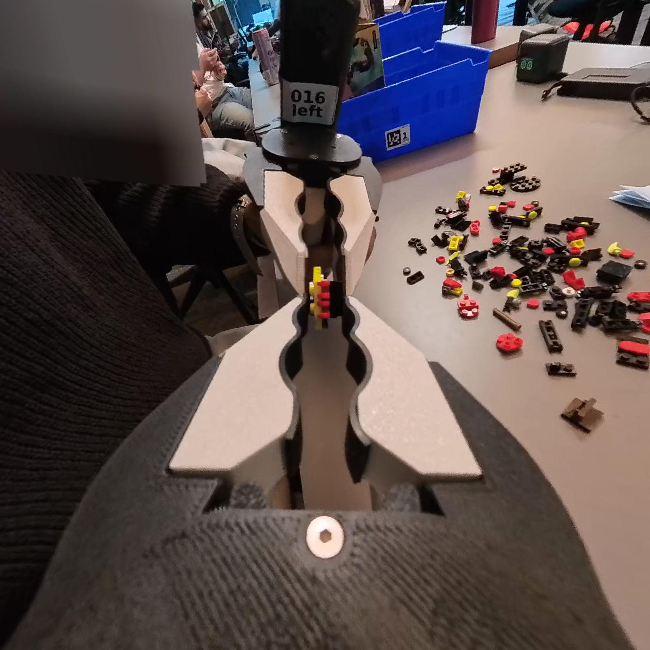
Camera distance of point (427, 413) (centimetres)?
I'd say 7.6 cm.
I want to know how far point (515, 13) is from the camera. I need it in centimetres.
Close to 246.0 cm.
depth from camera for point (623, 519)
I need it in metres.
Approximately 0.154 m.
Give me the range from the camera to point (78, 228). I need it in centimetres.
It's roughly 22.7 cm from the lens.
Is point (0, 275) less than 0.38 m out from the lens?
Yes.
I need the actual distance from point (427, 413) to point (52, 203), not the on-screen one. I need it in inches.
Around 10.8 in.
